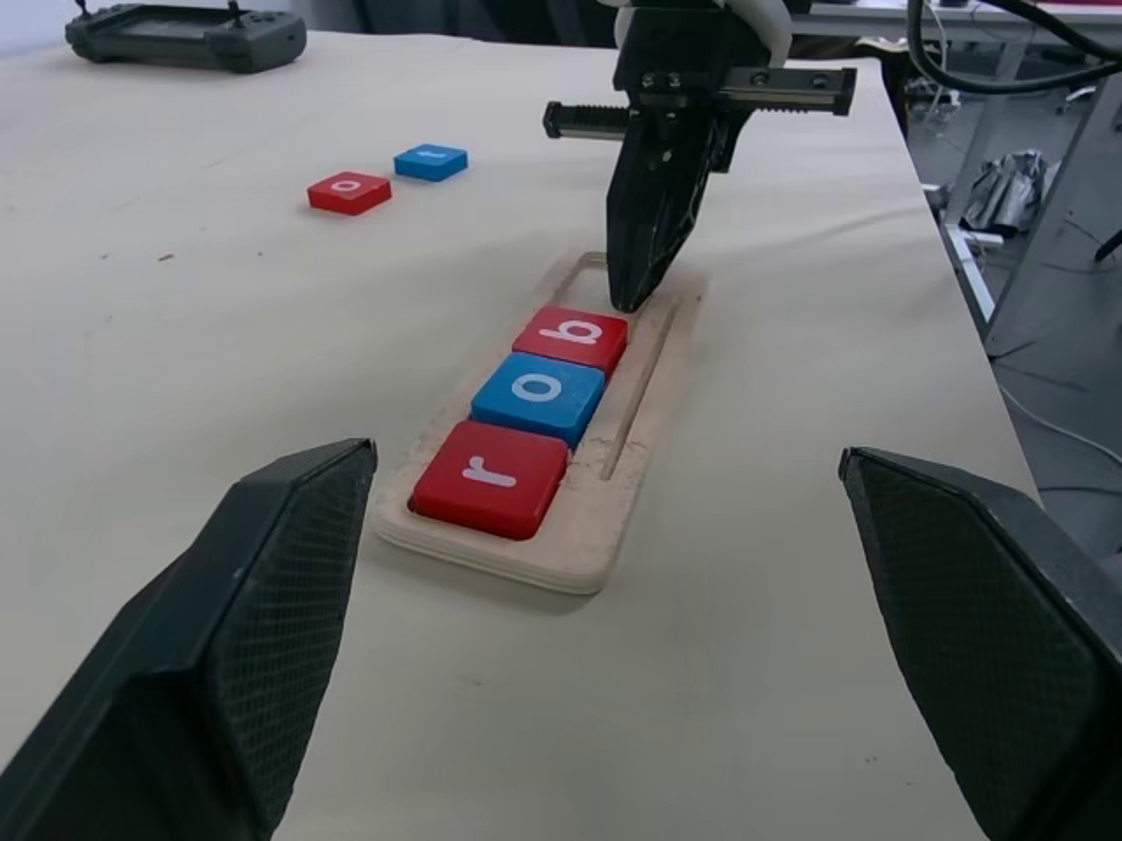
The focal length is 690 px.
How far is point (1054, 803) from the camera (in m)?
0.062
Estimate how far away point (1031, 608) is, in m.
0.063
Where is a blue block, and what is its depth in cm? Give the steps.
Position in the image: (539, 395)
Edge pixels: (487, 380), (593, 411)
Apparent size = sqrt((593 - 487)**2 + (411 - 380)**2) = 110 px
Real size ~ 3.2 cm
Distance = focal length * real size / apparent size = 690 * 3.2 / 110 = 20.1 cm
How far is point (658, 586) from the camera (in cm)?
15.7
